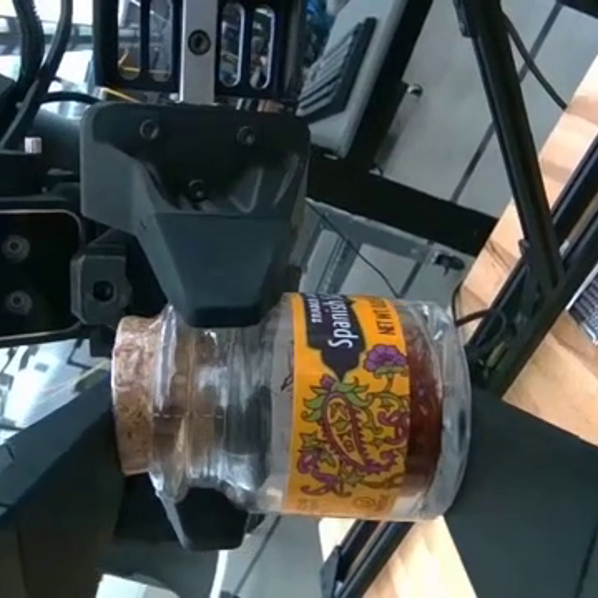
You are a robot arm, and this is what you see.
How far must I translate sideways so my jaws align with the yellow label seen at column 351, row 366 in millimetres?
Estimate: 9 millimeters right.
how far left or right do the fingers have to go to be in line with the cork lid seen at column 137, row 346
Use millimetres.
Just about 27 millimeters left.
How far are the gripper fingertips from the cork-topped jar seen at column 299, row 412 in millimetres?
Approximately 26 millimeters.
